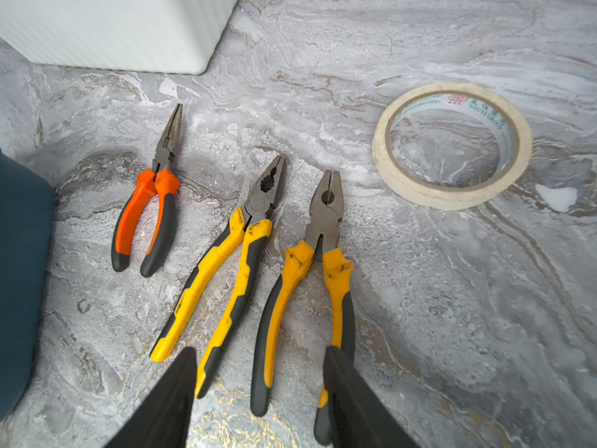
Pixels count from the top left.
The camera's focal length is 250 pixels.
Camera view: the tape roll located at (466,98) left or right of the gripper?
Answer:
Right
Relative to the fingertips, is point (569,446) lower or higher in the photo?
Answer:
Lower
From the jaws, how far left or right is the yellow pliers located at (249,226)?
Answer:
Left by 1.2 cm
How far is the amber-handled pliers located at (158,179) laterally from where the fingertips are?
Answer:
Left by 9.7 cm
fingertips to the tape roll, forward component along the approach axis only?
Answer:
16.0 cm
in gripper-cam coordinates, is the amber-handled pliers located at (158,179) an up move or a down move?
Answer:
Up
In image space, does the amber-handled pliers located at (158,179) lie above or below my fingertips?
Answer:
Above
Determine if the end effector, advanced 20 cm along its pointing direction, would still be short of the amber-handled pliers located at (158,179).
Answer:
No
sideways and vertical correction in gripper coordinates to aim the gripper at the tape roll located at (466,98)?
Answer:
Right by 16.3 cm, up by 7.9 cm
